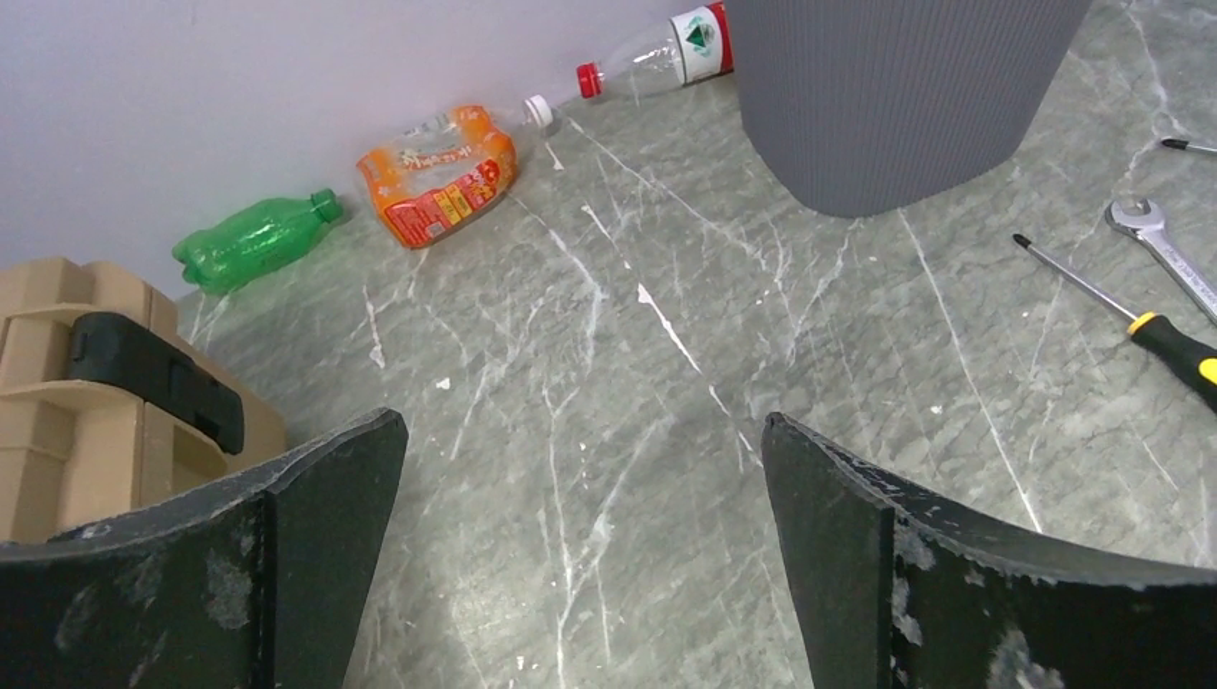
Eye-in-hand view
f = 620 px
Q: If you measured from the camera, would the green bottle or the screwdriver near (1189,358) be closer?
A: screwdriver
Q: the green bottle how wide
Give it in cm. A rough figure will do.
A: 6
Q: Not the pixel distance, the real one: how far is the green bottle near (271,233) from the white cap near (538,108), in cm? A rough figure will do.
A: 29
Q: What size is the green bottle along its longest edge, in cm? A rough figure will do.
A: 16
Q: Estimate the distance from the camera to the white cap. Give it in cm. A rough figure will do.
A: 60
